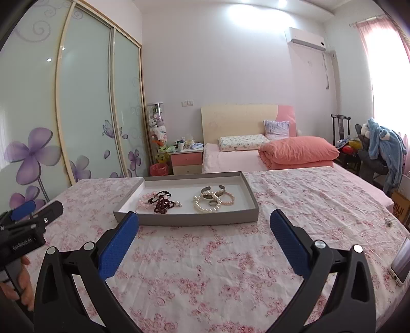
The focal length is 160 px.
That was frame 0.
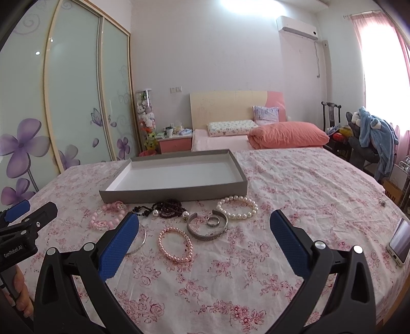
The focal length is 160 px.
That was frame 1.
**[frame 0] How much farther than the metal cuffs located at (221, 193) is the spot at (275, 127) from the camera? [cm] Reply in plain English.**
Something like 167.3 centimetres.

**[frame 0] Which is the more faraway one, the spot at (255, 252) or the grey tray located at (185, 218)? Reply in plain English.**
The grey tray located at (185, 218), by depth.

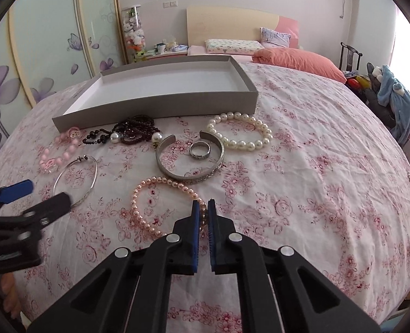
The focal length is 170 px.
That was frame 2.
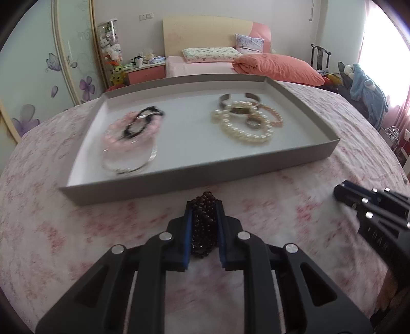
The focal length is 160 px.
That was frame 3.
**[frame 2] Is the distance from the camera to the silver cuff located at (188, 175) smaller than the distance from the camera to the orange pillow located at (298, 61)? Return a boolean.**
True

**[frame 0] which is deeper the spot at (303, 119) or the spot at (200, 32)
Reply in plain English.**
The spot at (303, 119) is deeper.

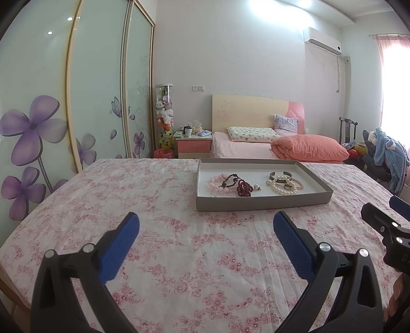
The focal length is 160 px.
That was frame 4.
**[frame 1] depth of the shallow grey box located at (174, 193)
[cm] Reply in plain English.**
About 29.6 centimetres from the camera.

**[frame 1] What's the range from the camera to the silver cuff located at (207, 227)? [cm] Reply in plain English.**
Roughly 24.1 centimetres from the viewpoint.

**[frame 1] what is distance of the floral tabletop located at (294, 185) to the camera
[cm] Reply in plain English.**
Looks like 32.1 centimetres.

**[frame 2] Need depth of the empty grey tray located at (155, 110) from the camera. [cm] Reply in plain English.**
I'd say 19.4 centimetres.

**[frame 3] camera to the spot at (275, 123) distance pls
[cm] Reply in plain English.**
Approximately 20.4 centimetres.

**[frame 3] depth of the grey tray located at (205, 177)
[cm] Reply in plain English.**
That's 12.8 centimetres.

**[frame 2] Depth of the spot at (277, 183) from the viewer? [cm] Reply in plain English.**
It's about 14.1 centimetres away.

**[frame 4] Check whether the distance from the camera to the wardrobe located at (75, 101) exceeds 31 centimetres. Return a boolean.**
True

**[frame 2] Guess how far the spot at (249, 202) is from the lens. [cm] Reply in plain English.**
13.1 centimetres or so.

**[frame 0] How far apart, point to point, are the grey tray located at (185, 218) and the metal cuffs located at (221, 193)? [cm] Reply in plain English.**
roughly 13.7 centimetres

